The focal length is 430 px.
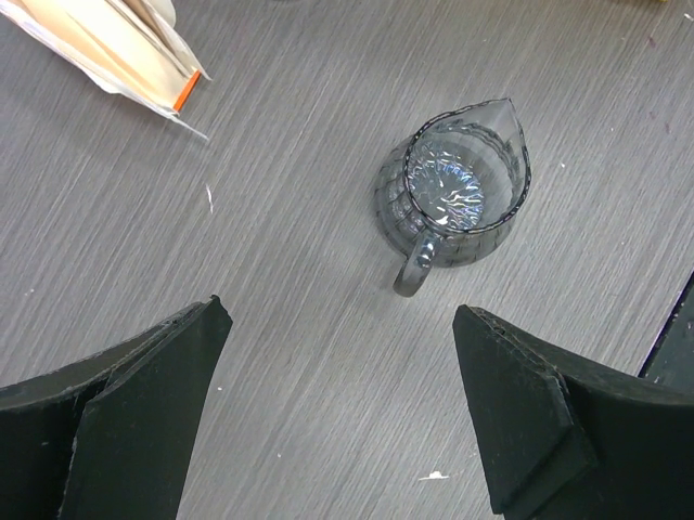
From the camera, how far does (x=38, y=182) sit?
0.370 m

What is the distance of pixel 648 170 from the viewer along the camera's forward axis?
33.9cm

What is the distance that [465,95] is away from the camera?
352 mm

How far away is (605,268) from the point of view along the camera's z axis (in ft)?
1.107

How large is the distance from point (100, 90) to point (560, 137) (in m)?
0.396

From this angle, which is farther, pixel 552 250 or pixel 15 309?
pixel 15 309

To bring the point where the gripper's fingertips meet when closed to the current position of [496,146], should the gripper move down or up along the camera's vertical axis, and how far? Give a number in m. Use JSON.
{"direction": "up", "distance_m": 0.100}

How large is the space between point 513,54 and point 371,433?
33.3 centimetres

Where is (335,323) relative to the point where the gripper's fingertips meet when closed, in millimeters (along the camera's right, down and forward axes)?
(-7, 32, 199)

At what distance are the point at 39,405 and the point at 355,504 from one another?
32.9 centimetres

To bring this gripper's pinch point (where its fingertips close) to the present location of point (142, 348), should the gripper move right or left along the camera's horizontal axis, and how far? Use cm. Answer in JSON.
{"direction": "left", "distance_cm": 4.5}

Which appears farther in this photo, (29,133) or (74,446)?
(29,133)

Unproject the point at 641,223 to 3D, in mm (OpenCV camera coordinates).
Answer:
(235, -31, 337)

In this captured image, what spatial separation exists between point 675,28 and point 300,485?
0.481 metres

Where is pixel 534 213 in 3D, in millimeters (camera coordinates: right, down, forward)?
(151, -39, 343)

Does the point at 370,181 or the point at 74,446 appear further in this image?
the point at 370,181

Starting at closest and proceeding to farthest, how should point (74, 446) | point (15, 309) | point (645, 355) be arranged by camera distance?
point (74, 446)
point (645, 355)
point (15, 309)

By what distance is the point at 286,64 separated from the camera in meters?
0.363

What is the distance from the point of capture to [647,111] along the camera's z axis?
1.122 ft

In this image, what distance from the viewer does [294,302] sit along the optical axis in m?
0.351

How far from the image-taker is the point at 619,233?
0.338m

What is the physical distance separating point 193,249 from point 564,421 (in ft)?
1.085

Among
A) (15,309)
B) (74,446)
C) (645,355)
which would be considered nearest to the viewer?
(74,446)

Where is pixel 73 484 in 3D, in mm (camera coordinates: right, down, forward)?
(-45, 37, 69)

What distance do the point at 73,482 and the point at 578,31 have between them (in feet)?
1.414

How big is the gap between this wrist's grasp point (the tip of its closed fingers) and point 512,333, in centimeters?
6.0

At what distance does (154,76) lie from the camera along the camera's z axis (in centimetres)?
32.9
